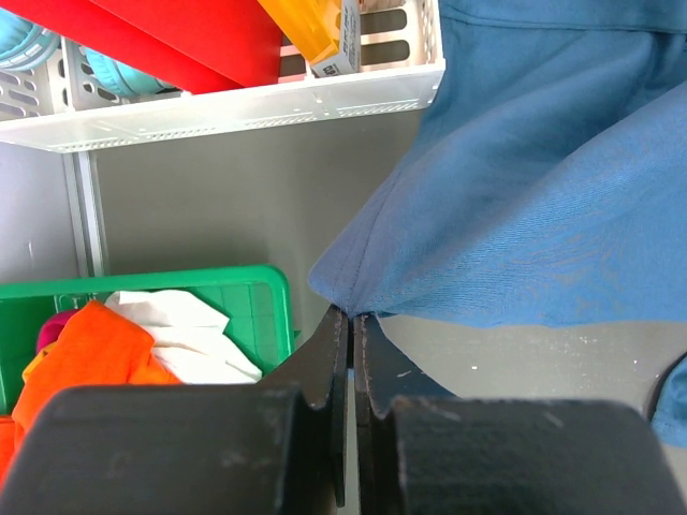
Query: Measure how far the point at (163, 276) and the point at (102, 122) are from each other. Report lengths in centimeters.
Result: 11.7cm
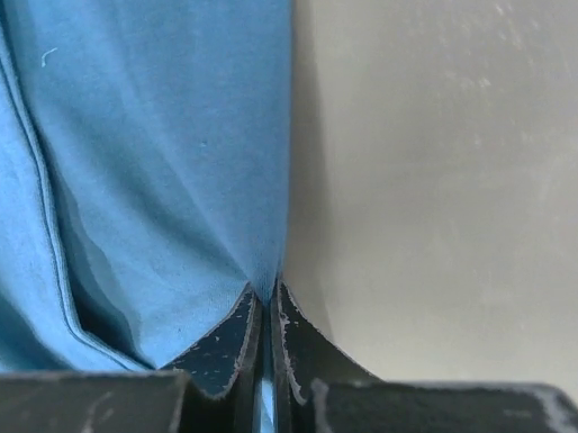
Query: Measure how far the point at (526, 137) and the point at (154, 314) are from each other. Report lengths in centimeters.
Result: 13.0cm
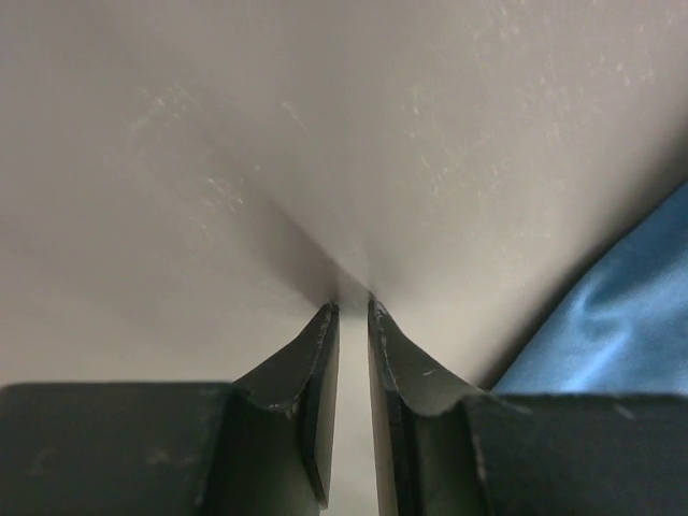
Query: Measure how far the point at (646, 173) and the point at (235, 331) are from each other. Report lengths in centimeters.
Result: 13.9cm
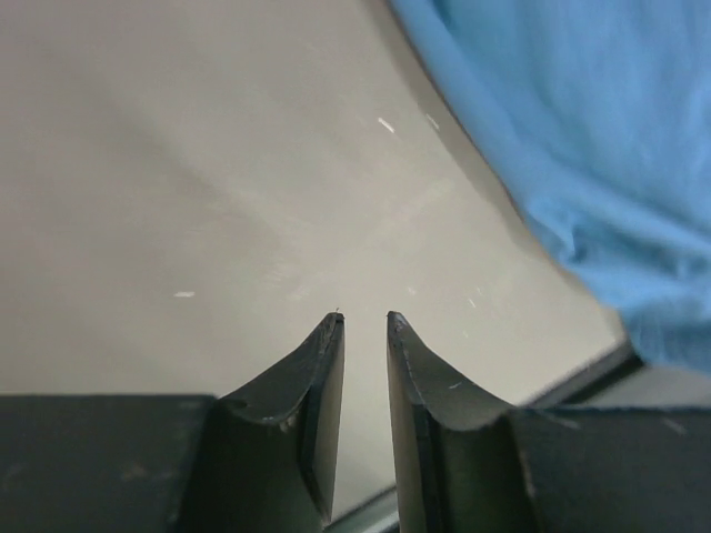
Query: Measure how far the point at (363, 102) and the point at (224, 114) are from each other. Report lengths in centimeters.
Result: 5.8cm
